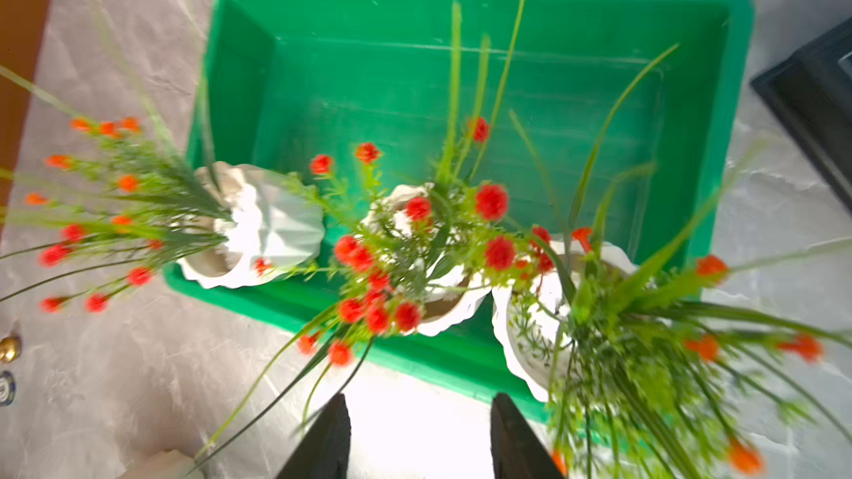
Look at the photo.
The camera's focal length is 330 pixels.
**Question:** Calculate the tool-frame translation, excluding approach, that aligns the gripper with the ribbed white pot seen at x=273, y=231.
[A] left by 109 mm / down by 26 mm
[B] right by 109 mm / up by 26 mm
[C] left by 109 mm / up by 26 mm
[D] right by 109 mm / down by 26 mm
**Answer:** A

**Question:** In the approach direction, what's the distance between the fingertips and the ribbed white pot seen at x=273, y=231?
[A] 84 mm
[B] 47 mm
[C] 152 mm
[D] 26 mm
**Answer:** C

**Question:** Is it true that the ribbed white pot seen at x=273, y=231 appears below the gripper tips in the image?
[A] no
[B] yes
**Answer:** A

